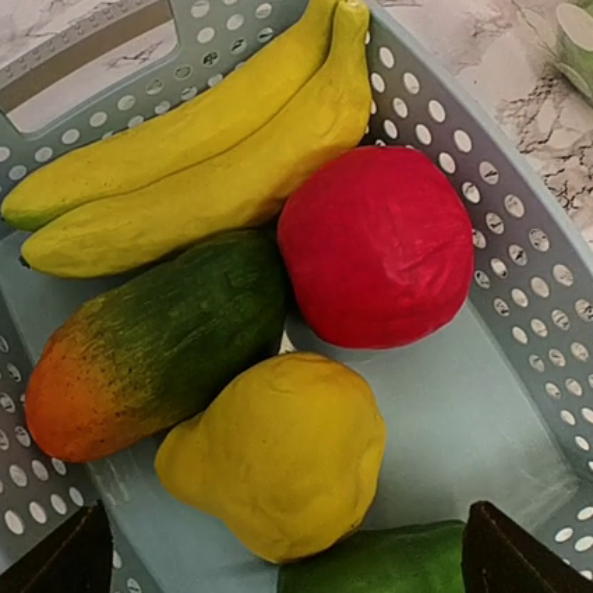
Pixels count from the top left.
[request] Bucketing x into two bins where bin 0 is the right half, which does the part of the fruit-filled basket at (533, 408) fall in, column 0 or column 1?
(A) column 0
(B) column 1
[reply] (A)
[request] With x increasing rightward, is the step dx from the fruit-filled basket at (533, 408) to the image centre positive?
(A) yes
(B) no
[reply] (B)
